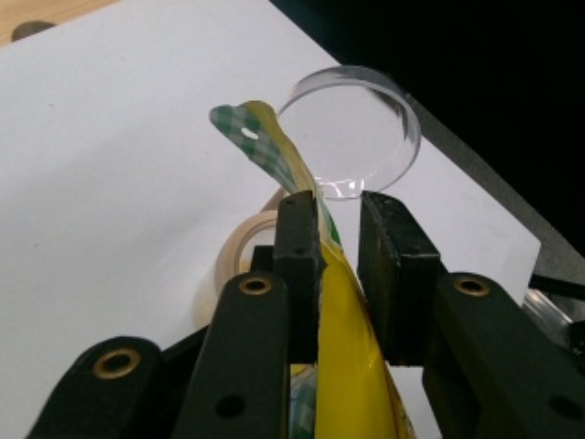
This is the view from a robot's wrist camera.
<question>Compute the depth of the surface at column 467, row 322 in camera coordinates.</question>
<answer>I'd say 6.4 cm.</answer>
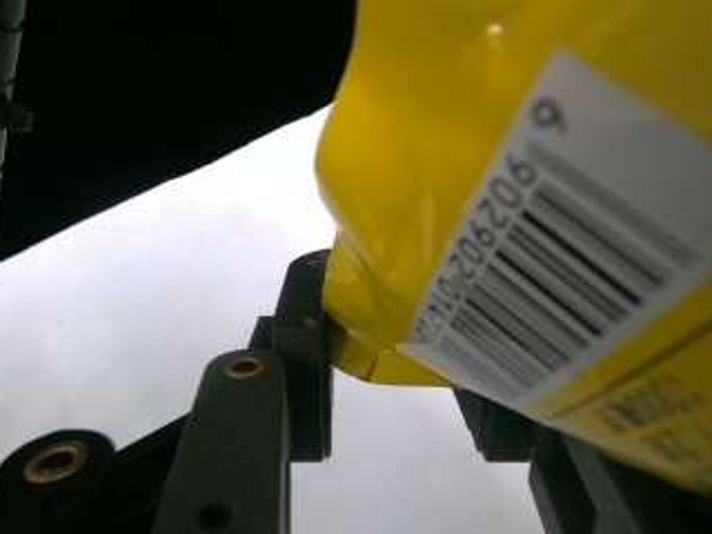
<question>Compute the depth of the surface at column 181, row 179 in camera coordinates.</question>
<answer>I'd say 39.4 cm.</answer>
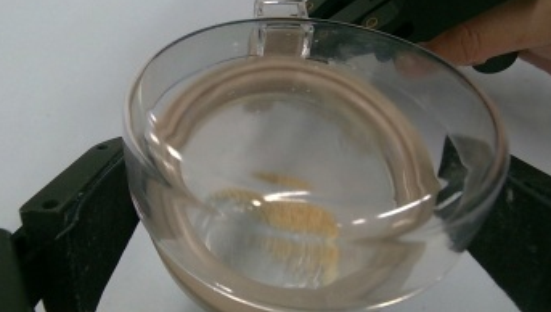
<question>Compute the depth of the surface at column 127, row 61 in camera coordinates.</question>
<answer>I'd say 22.3 cm.</answer>
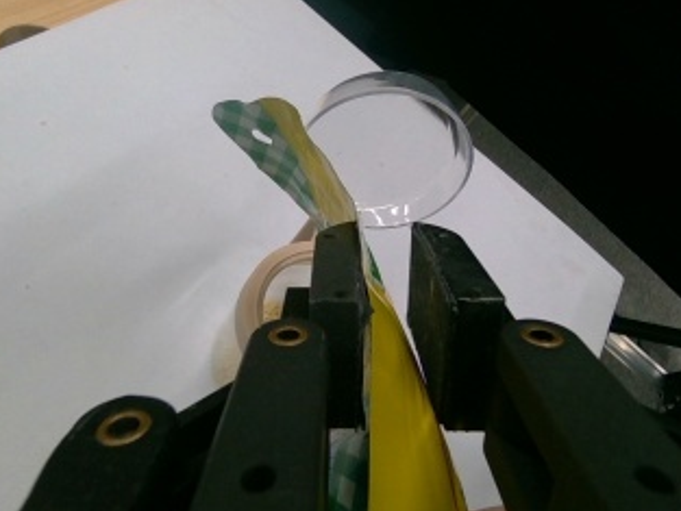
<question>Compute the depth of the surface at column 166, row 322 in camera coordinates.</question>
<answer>I'd say 28.9 cm.</answer>
